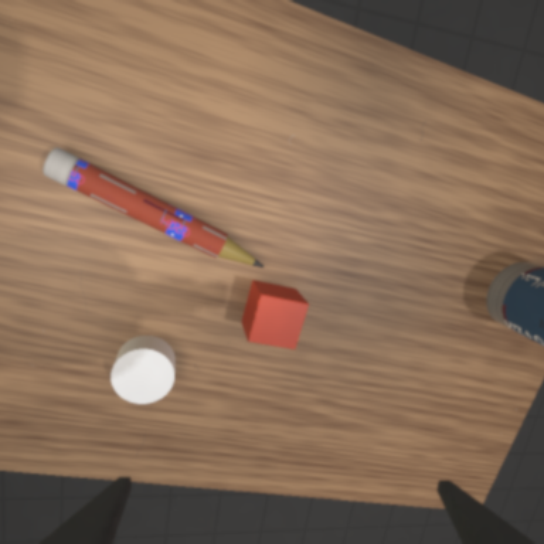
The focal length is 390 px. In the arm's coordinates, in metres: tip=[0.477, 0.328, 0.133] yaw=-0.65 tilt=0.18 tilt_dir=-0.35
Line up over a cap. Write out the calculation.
Cap: pixel (143, 370)
Spot straight below the gripper: (234, 318)
Offset right in the image ≈ -0.056 m
Offset up in the image ≈ -0.022 m
Image right, in the arm's axes = (cos(yaw), sin(yaw)) = (cos(-0.65), sin(-0.65)) = (0.796, -0.605)
Image up, in the arm's axes = (-sin(yaw), cos(yaw)) = (0.605, 0.796)
Move = offset right · image right + offset up · image up = -0.056 · (0.796, -0.605) + (-0.022) · (0.605, 0.796) = (-0.058, 0.016) m
New position = tip + move = (0.477, 0.328) + (-0.058, 0.016) = (0.419, 0.344) m
Distance to move = √((-0.058)² + 0.016²) = 0.060 m
Lined up before the move (within 0.02 m)? 0.060 ≥ 0.02, so no
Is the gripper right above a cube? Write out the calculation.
Cube: pixel (274, 315)
Spot straight below the gripper: (234, 318)
Offset right in the image ≈ 0.019 m
Offset up in the image ≈ 0.013 m
Image right, in the arm's axes = (cos(yaw), sin(yaw)) = (cos(-0.65), sin(-0.65)) = (0.796, -0.605)
Image up, in the arm's axes = (-sin(yaw), cos(yaw)) = (0.605, 0.796)
Move = offset right · image right + offset up · image up = 0.019 · (0.796, -0.605) + 0.013 · (0.605, 0.796) = (0.023, -0.001) m
New position = tip + move = (0.477, 0.328) + (0.023, -0.001) = (0.500, 0.327) m
Distance to move = √(0.023² + (-0.001)²) = 0.023 m
Lined up (within 0.02 m)? 0.023 ≥ 0.02, so no
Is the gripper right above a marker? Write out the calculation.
Marker: pixel (143, 207)
Spot straight below the gripper: (234, 318)
Offset right in the image ≈ -0.050 m
Offset up in the image ≈ 0.072 m
Image right, in the arm's axes = (cos(yaw), sin(yaw)) = (cos(-0.65), sin(-0.65)) = (0.796, -0.605)
Image up, in the arm's axes = (-sin(yaw), cos(yaw)) = (0.605, 0.796)
Move = offset right · image right + offset up · image up = -0.050 · (0.796, -0.605) + 0.072 · (0.605, 0.796) = (0.004, 0.088) m
New position = tip + move = (0.477, 0.328) + (0.004, 0.088) = (0.481, 0.416) m
Distance to move = √(0.004² + 0.088²) = 0.088 m
Lined up (within 0.02 m)? 0.088 ≥ 0.02, so no
